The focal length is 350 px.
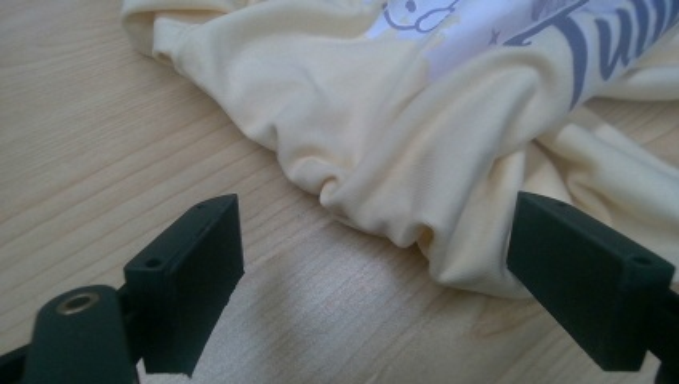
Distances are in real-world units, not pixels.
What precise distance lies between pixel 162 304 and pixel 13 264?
108mm

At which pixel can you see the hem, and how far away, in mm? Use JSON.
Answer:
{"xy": [417, 216], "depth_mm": 104}

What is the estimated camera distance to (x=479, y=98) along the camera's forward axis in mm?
108

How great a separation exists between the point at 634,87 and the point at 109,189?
217 millimetres

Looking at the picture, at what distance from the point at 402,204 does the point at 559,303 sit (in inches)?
1.89

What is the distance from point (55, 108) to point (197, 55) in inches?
3.32

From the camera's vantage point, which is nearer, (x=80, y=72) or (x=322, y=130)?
(x=322, y=130)

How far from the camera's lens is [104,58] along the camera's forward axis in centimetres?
17.6

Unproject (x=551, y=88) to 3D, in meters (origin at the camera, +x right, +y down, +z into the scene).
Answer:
(0.070, -0.034, 0.114)

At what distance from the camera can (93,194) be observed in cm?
13.8

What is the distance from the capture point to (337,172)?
0.12 m

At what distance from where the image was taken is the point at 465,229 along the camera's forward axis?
0.307ft

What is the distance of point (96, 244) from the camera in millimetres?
128

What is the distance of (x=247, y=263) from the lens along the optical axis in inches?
4.78

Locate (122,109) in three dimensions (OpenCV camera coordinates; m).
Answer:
(-0.100, -0.038, 0.159)

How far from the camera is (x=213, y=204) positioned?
88 mm

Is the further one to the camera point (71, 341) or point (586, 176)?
point (586, 176)

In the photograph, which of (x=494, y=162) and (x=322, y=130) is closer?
(x=494, y=162)
